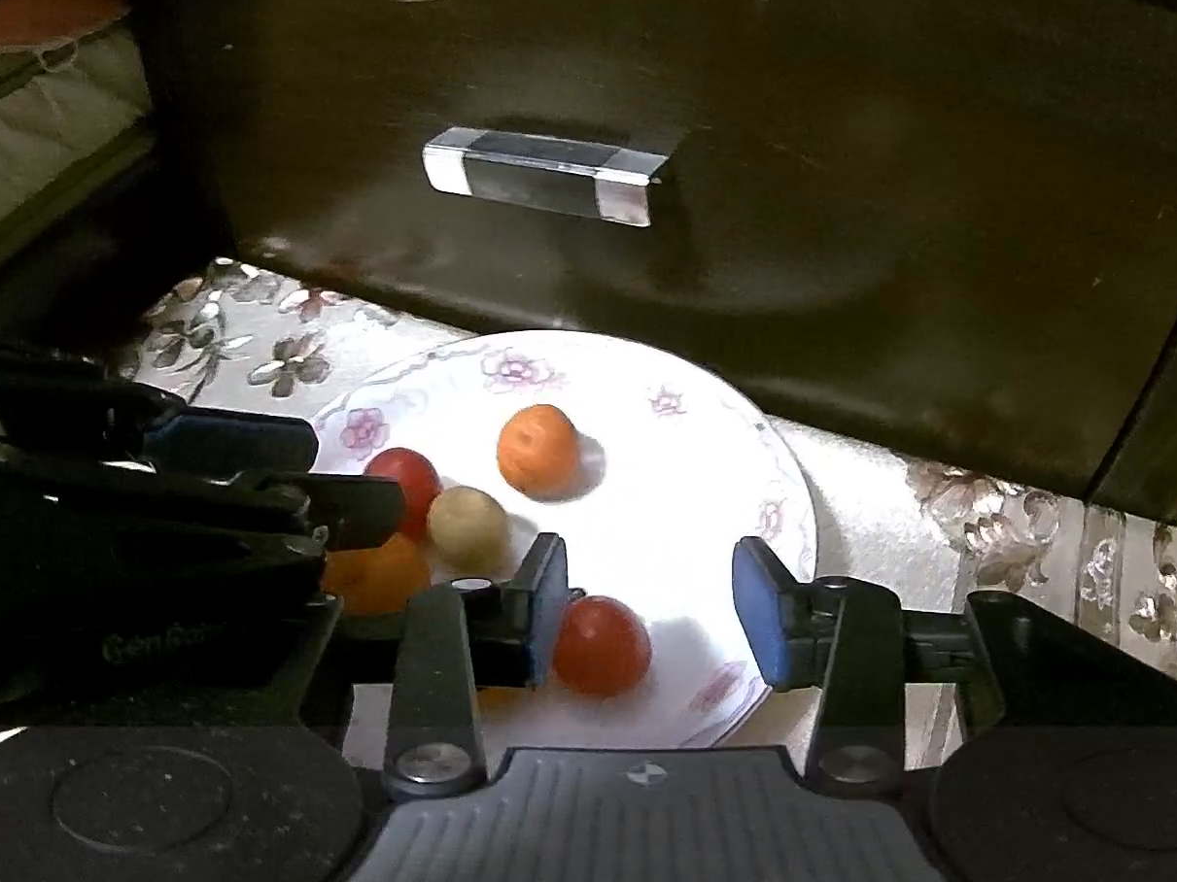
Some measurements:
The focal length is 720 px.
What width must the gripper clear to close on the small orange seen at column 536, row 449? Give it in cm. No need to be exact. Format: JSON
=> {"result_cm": 3}
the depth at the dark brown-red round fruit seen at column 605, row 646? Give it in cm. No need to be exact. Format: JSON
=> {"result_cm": 18}
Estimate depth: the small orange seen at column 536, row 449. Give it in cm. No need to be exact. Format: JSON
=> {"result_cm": 24}
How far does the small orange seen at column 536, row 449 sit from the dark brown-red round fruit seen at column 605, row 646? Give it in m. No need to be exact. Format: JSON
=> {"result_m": 0.08}
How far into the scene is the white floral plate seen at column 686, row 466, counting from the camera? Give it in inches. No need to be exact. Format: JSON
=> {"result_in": 10}
